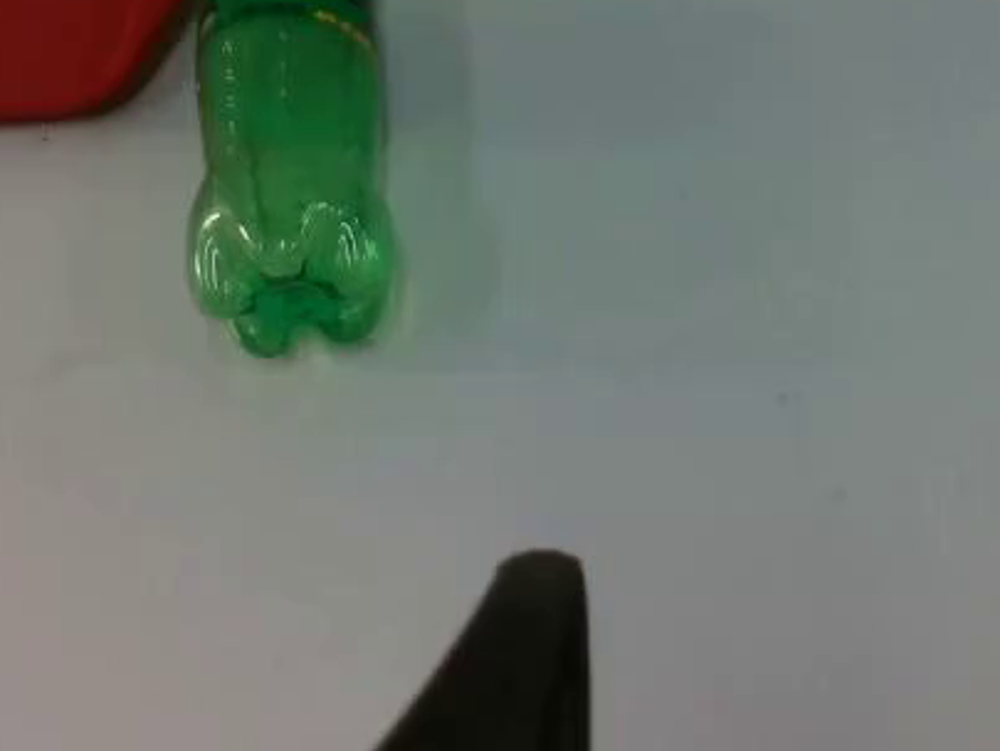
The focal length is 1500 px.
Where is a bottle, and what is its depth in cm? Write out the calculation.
Location: (290, 226)
Endpoints: (198, 82), (381, 82)
Apparent span = 381 - 198 = 183 px
Real span: about 5.8 cm
Depth = focal length * real span / apparent span = 1500 * 5.8 / 183 = 47.5 cm
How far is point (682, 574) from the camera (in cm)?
42.5
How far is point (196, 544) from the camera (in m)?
0.43
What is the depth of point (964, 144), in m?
0.53
